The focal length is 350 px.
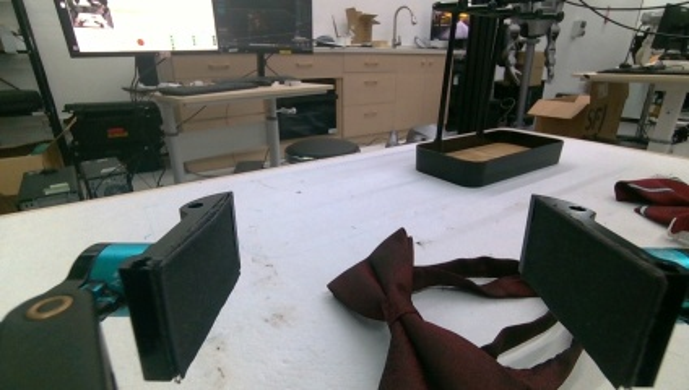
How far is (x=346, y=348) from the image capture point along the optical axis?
0.18 metres

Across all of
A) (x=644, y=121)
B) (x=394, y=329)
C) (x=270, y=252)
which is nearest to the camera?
(x=394, y=329)

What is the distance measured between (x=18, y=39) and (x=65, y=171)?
143.2 cm

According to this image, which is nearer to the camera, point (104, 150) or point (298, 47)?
point (298, 47)

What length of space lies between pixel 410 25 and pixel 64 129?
9.613 feet

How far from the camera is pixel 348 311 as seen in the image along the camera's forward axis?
0.668 ft

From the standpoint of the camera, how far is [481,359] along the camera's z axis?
0.13m

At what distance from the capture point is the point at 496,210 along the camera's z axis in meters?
0.34

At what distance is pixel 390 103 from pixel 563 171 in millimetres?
2927

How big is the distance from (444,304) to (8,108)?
2.88 meters

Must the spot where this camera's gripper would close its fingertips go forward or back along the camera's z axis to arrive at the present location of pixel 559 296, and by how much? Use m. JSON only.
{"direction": "back", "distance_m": 0.030}

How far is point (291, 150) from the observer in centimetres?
145.1

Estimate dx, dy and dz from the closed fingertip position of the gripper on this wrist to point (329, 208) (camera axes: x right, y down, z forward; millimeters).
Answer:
(-25, 6, 226)

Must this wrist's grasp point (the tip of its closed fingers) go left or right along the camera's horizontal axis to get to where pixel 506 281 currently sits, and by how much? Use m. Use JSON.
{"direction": "right", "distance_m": 0.090}

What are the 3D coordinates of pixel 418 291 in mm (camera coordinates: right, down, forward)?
(46, 60, 220)

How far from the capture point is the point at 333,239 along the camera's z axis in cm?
28.2

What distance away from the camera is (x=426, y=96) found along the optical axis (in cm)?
345.6

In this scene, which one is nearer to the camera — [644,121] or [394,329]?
[394,329]

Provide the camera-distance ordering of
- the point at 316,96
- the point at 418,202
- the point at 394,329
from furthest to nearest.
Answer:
the point at 316,96
the point at 418,202
the point at 394,329

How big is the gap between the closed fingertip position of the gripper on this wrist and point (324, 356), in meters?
0.09

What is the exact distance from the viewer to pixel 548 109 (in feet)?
6.89

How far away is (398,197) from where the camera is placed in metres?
0.37

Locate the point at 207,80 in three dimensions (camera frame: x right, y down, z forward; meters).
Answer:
(-0.922, -0.767, 2.353)

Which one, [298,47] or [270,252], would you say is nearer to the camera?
[270,252]

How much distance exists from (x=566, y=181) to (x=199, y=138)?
67.77 inches

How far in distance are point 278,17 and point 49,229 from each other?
1.81 meters

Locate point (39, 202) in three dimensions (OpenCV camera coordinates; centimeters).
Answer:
(-99.6, 2.4, 114.2)
